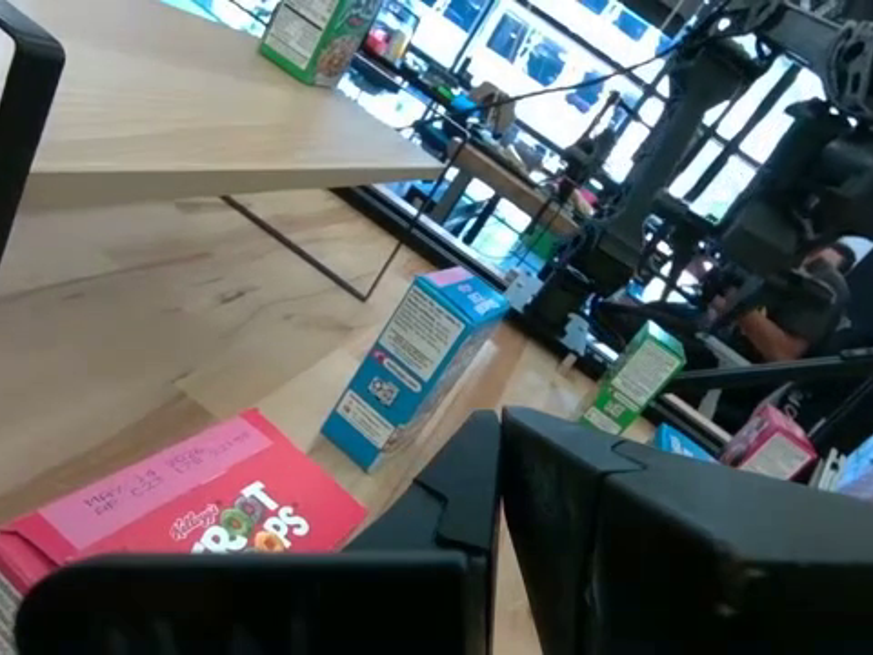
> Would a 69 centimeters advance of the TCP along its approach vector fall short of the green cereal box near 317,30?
nope
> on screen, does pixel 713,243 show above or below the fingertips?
above
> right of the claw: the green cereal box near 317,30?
nope
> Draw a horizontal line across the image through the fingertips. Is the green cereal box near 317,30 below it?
nope
